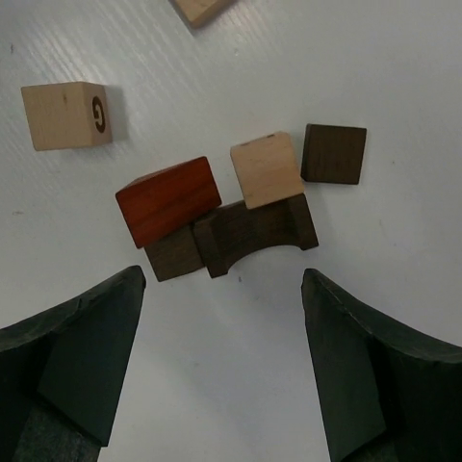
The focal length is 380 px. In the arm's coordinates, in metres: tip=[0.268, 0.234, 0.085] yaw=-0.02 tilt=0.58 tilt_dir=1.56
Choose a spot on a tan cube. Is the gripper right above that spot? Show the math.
Tan cube: pixel (66, 115)
Spot straight below the gripper: (226, 232)
Gap right in the image ≈ -0.074 m
Gap up in the image ≈ 0.061 m
Image right, in the arm's axes = (cos(yaw), sin(yaw)) = (cos(-0.02), sin(-0.02)) = (1.000, -0.020)
Image up, in the arm's axes = (-sin(yaw), cos(yaw)) = (0.020, 1.000)
Move = gap right × image right + gap up × image up = -0.074 × (1.000, -0.020) + 0.061 × (0.020, 1.000) = (-0.073, 0.062) m
Goal = tip + move = (0.268, 0.234) + (-0.073, 0.062) = (0.195, 0.296) m
Length of the move = √((-0.073)² + 0.062²) = 0.096 m
Lined up (within 0.02 m)? 0.096 ≥ 0.02, so no
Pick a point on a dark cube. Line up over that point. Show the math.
Dark cube: pixel (334, 153)
Spot straight below the gripper: (226, 232)
Gap right in the image ≈ 0.055 m
Gap up in the image ≈ 0.041 m
Image right, in the arm's axes = (cos(yaw), sin(yaw)) = (cos(-0.02), sin(-0.02)) = (1.000, -0.020)
Image up, in the arm's axes = (-sin(yaw), cos(yaw)) = (0.020, 1.000)
Move = gap right × image right + gap up × image up = 0.055 × (1.000, -0.020) + 0.041 × (0.020, 1.000) = (0.056, 0.040) m
Goal = tip + move = (0.268, 0.234) + (0.056, 0.040) = (0.324, 0.274) m
Length of the move = √(0.056² + 0.040²) = 0.069 m
Lined up before moving (within 0.02 m)? 0.069 ≥ 0.02, so no
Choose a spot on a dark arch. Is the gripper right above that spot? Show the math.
Dark arch: pixel (256, 233)
Spot straight below the gripper: (226, 232)
Gap right in the image ≈ 0.016 m
Gap up in the image ≈ -0.004 m
Image right, in the arm's axes = (cos(yaw), sin(yaw)) = (cos(-0.02), sin(-0.02)) = (1.000, -0.020)
Image up, in the arm's axes = (-sin(yaw), cos(yaw)) = (0.020, 1.000)
Move = gap right × image right + gap up × image up = 0.016 × (1.000, -0.020) + (-0.004) × (0.020, 1.000) = (0.016, -0.004) m
Goal = tip + move = (0.268, 0.234) + (0.016, -0.004) = (0.284, 0.230) m
Length of the move = √(0.016² + (-0.004)²) = 0.016 m
Lined up (within 0.02 m)? 0.016 < 0.02, so yes
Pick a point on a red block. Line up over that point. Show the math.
Red block: pixel (167, 199)
Spot straight below the gripper: (226, 232)
Gap right in the image ≈ -0.030 m
Gap up in the image ≈ 0.018 m
Image right, in the arm's axes = (cos(yaw), sin(yaw)) = (cos(-0.02), sin(-0.02)) = (1.000, -0.020)
Image up, in the arm's axes = (-sin(yaw), cos(yaw)) = (0.020, 1.000)
Move = gap right × image right + gap up × image up = -0.030 × (1.000, -0.020) + 0.018 × (0.020, 1.000) = (-0.030, 0.019) m
Goal = tip + move = (0.268, 0.234) + (-0.030, 0.019) = (0.238, 0.253) m
Length of the move = √((-0.030)² + 0.019²) = 0.036 m
Lined up before moving (within 0.02 m)? 0.036 ≥ 0.02, so no
